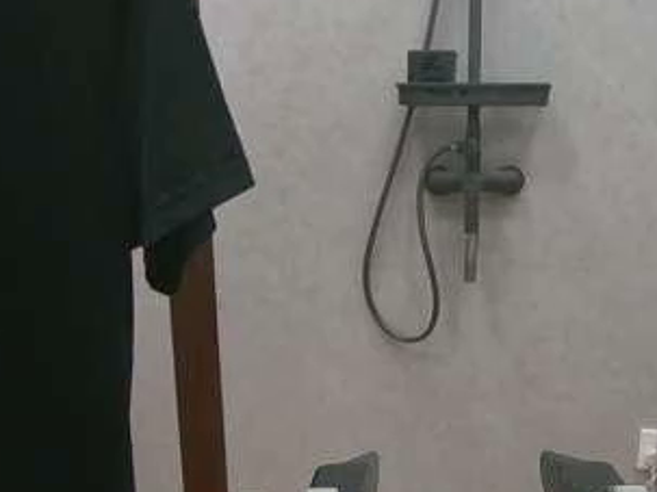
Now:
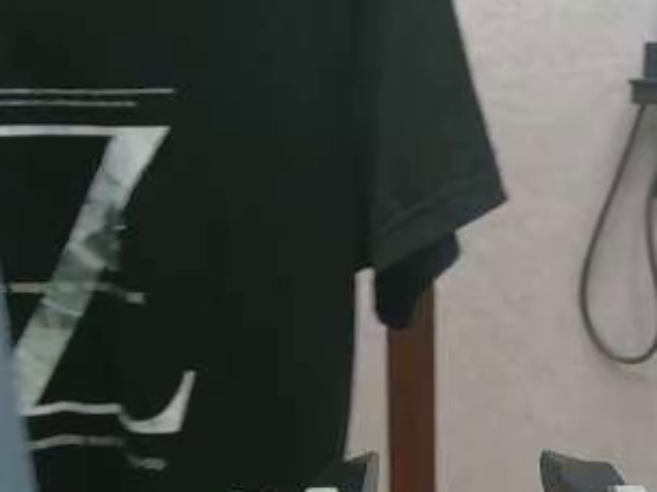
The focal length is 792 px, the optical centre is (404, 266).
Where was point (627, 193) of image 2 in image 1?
[401, 187]
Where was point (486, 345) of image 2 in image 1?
[282, 334]
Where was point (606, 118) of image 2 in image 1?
[379, 118]
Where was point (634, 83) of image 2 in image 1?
[400, 86]
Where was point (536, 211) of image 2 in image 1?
[318, 205]
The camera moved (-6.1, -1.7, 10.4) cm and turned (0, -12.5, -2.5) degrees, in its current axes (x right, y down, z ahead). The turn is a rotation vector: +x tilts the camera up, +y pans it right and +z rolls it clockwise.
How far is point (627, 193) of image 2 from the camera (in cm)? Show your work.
In image 1: (401, 187)
Lens distortion: small
Corrected for the turn = (401, 187) rotated by (0, 12.5, 2.5) degrees = (580, 189)
Disparity in x = 580 - 627 = -47 px
Pixels from centre = 580 - 404 = 176 px
Depth = (focal length * move right - pixels from centre * move ahead) / disparity = (792 * (-6.1) - 176 * 10.4) / (-47) = (-4831.2 - 1830.4) / (-47) = -6661.6 / (-47) = 141.7 cm
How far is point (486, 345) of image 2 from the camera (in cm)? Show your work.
In image 1: (282, 334)
Lens distortion: small
Corrected for the turn = (282, 334) rotated by (0, 12.5, 2.5) degrees = (453, 332)
Disparity in x = 453 - 486 = -33 px
Pixels from centre = 453 - 404 = 49 px
Depth = (focal length * move right - pixels from centre * move ahead) / disparity = (792 * (-6.1) - 49 * 10.4) / (-33) = (-4831.2 - 509.6) / (-33) = -5340.8 / (-33) = 161.8 cm
